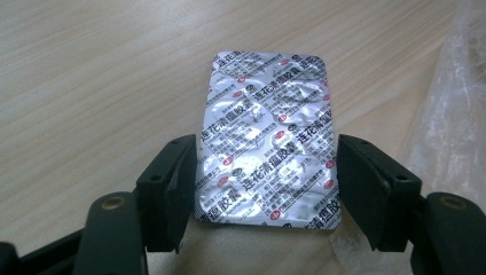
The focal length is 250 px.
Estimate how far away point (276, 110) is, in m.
0.097
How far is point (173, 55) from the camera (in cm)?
13.8
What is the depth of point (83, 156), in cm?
11.2
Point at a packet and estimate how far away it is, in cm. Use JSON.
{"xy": [267, 180], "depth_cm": 8.8}
